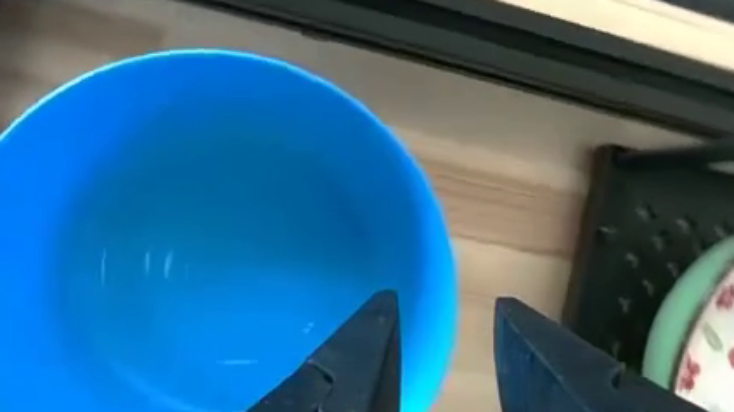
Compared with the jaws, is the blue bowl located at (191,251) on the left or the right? left
